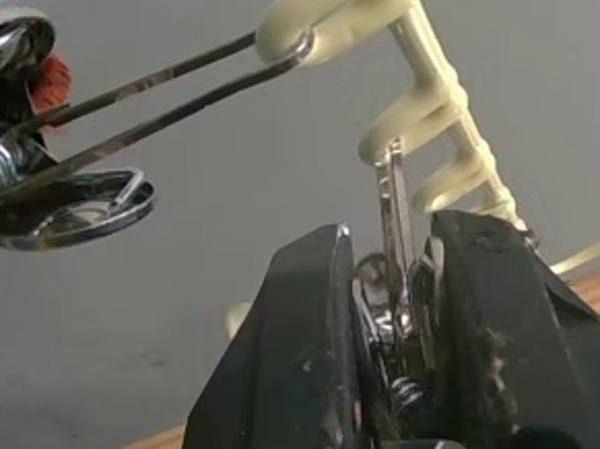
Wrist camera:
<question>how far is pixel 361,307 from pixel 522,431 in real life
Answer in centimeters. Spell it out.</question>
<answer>three centimetres</answer>
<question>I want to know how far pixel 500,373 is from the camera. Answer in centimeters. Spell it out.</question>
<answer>seven centimetres</answer>
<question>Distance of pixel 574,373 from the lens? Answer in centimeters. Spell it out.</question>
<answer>seven centimetres</answer>
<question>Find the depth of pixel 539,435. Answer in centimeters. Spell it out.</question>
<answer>six centimetres</answer>
